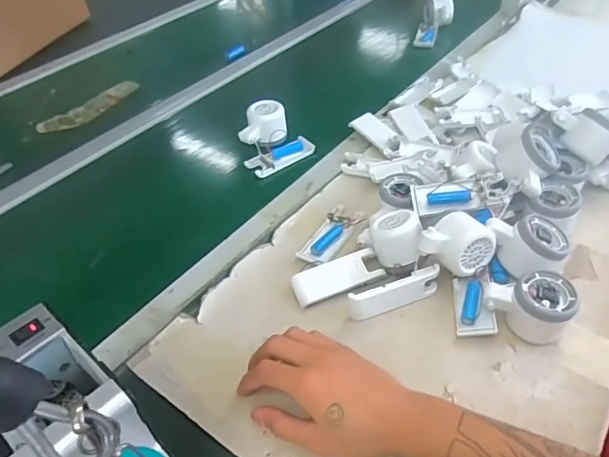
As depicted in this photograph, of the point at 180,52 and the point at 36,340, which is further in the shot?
the point at 180,52

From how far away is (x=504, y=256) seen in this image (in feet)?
1.746

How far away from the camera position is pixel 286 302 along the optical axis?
1.791ft

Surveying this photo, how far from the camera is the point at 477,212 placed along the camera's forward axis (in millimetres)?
564

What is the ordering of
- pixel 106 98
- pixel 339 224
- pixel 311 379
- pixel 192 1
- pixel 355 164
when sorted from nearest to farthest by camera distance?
pixel 311 379
pixel 339 224
pixel 355 164
pixel 106 98
pixel 192 1

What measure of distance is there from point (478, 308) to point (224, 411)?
27.1 cm

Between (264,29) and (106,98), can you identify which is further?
(264,29)

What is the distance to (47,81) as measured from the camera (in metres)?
0.962

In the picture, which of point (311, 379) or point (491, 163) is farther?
point (491, 163)

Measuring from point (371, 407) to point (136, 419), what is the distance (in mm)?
180

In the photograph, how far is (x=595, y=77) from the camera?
34.91 inches

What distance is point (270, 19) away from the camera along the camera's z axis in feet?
4.983

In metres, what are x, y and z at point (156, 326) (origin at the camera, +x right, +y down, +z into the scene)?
(-0.158, 0.105, 0.529)

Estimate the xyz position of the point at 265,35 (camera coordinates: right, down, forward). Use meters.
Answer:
(-0.114, -0.569, 1.468)

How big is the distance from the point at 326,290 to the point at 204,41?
984 millimetres

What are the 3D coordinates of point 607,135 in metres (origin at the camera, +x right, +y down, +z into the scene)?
(0.374, -0.115, 0.598)

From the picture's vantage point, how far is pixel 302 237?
2.010ft

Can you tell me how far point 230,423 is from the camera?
0.447 meters

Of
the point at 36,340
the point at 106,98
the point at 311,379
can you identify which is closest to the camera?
the point at 36,340

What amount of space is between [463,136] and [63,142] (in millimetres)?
686

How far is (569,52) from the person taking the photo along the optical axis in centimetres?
96.7

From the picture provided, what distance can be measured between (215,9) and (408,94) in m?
0.825

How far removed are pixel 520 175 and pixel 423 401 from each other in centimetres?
30.6
